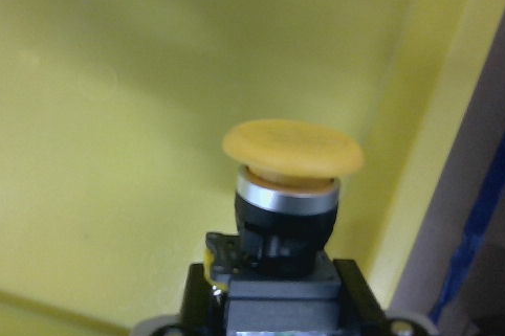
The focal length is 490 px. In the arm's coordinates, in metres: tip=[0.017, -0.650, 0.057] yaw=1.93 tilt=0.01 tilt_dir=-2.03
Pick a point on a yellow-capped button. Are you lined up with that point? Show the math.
Yellow-capped button: at (291, 153)
Spot straight below the gripper: (263, 232)
Error right in the image ≈ 0.005 m
Error up in the image ≈ 0.050 m
Image right, in the arm's axes = (cos(yaw), sin(yaw)) = (cos(1.93), sin(1.93)) = (-0.352, 0.936)
Image up, in the arm's axes = (-sin(yaw), cos(yaw)) = (-0.936, -0.352)
Move = error right × image right + error up × image up = 0.005 × (-0.352, 0.936) + 0.050 × (-0.936, -0.352) = (-0.049, -0.013) m
Goal = tip + move = (0.017, -0.650) + (-0.049, -0.013) = (-0.032, -0.663) m
Length of the move = √((-0.049)² + (-0.013)²) = 0.051 m
Lined up (within 0.02 m)? 0.051 ≥ 0.02, so no
